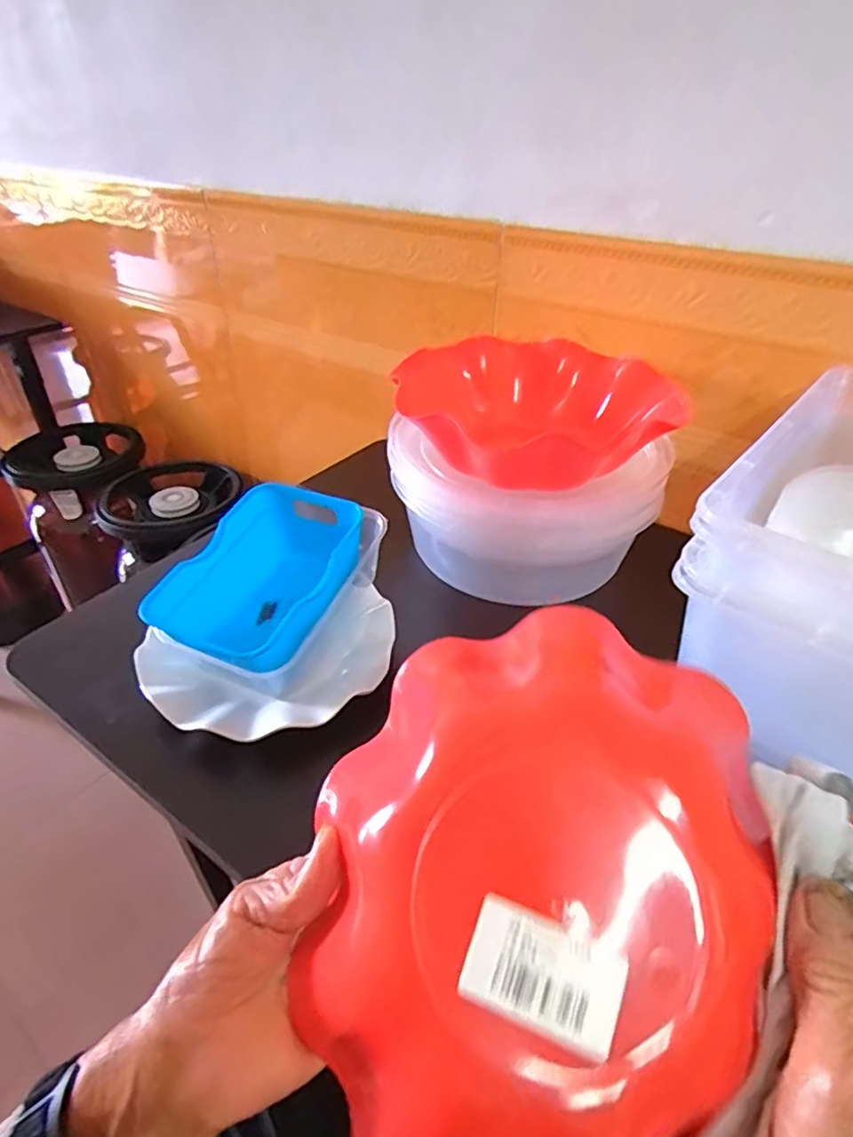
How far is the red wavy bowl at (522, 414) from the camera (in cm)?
50.7
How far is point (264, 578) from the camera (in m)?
0.41
